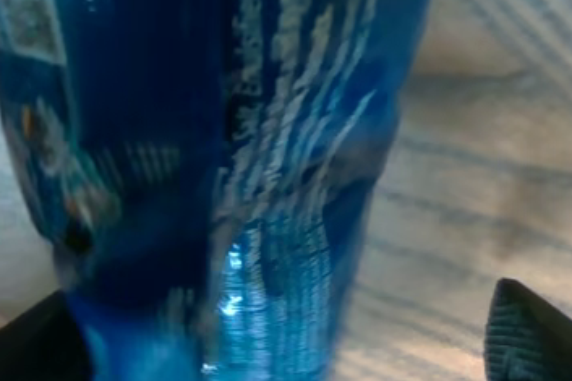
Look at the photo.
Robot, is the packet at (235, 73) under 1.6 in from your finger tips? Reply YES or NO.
NO
